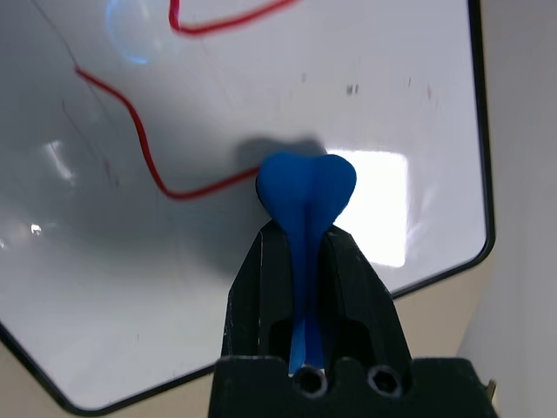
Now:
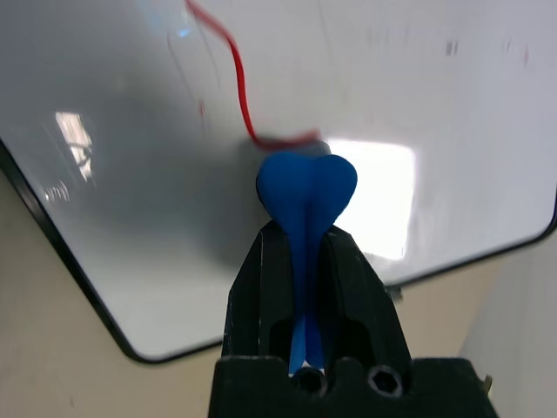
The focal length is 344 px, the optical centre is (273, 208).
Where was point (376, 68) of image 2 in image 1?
[270, 93]
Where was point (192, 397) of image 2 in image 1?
out of view
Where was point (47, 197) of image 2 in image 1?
out of view
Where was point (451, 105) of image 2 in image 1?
[355, 122]
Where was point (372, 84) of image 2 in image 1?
[268, 110]
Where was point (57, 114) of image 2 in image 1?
out of view
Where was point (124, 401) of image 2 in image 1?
out of view
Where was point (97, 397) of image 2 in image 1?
out of view
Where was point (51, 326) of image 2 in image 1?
out of view
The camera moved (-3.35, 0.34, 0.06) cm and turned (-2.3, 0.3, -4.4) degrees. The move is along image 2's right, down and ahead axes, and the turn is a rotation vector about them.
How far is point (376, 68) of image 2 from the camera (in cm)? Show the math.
Match in image 1: (270, 93)
Lens distortion: small
With the camera's turn undone = (270, 93) rotated by (2.3, -0.3, 4.4) degrees = (278, 77)
Parallax in x = 278 − 376 = -98 px
Pixels from centre = 278 − 273 = 5 px
Depth = (focal length × move right − pixels from centre × move ahead) ÷ parallax = (344 × (-3.35) − 5 × 0.06) ÷ (-98) = (-1152.4 − 0.3) ÷ (-98) = -1152.7 ÷ (-98) = 11.8 cm
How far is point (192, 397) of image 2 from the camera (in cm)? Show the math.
Match in image 1: out of view, so can't triangulate
Depth by eye ≈ 16.2 cm
